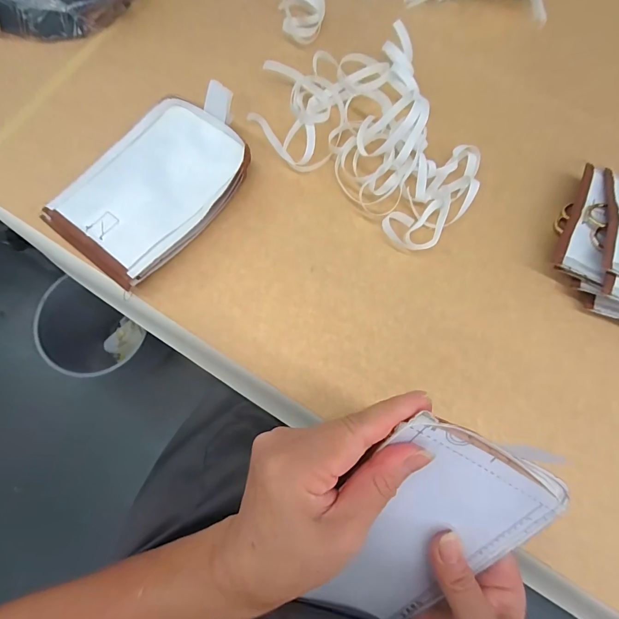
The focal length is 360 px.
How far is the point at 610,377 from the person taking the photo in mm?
345

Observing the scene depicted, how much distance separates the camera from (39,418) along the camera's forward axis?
1798mm

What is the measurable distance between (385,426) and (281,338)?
0.175 metres

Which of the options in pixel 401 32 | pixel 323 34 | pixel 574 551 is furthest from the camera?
pixel 323 34

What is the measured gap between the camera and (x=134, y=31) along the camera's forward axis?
1.398 ft

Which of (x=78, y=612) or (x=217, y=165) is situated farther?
(x=217, y=165)

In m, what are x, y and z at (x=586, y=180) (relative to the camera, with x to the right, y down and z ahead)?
(0.280, -0.131, 0.367)

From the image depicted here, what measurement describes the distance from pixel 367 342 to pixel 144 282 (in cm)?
22.7

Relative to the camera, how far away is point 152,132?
378 mm

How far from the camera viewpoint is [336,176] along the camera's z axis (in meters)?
0.390

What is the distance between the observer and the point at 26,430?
1800mm

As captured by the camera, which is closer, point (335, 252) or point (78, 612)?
point (78, 612)

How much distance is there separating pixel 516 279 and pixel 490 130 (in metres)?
0.178

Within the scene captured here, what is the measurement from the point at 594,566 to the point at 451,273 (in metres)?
0.279

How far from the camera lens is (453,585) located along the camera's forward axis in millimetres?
219

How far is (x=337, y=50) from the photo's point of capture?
0.432 m

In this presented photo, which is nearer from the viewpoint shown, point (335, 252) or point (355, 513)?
point (355, 513)

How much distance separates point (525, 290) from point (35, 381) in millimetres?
2083

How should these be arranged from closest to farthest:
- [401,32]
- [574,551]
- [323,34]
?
[574,551] → [401,32] → [323,34]

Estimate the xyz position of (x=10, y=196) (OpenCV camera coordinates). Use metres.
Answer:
(-0.305, -0.115, 0.369)

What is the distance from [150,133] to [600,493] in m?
0.552

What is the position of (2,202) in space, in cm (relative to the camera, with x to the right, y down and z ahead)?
(-31.4, -10.9, 37.0)

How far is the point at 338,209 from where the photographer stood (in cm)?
38.6
